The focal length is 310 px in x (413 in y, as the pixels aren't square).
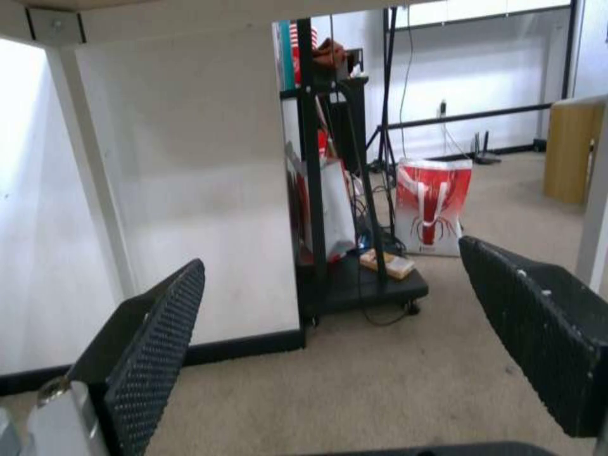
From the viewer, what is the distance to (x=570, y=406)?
7.1 cm

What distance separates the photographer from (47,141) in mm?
752

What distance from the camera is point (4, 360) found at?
88.9cm

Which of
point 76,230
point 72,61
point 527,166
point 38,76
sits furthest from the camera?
point 527,166

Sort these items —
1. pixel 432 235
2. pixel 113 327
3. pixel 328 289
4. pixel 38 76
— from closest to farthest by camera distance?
pixel 113 327, pixel 38 76, pixel 328 289, pixel 432 235

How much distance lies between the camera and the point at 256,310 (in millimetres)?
912

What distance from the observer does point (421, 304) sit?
1.060 metres

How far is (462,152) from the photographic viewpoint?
2.934m

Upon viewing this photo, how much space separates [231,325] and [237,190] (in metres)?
0.306

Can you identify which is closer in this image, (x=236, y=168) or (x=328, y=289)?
(x=236, y=168)

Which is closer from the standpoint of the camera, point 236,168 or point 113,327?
point 113,327

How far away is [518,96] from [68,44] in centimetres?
341.9

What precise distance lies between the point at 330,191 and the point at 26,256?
35.05 inches

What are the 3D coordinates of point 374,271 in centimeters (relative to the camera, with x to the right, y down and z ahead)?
(24.6, 9.6, 111.1)

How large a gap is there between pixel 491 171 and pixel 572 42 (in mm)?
1019

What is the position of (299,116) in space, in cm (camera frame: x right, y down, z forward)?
(-2.2, -33.3, 115.3)

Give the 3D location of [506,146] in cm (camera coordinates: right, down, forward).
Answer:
(193.6, -65.0, 296.6)

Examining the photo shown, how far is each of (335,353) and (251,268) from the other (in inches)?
12.13

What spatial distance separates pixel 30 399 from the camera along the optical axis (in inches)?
34.73

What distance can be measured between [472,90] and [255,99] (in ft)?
9.053

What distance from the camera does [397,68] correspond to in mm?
2730

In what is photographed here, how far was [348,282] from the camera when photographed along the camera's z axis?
1.065 meters

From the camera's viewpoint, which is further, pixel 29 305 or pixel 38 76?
pixel 29 305
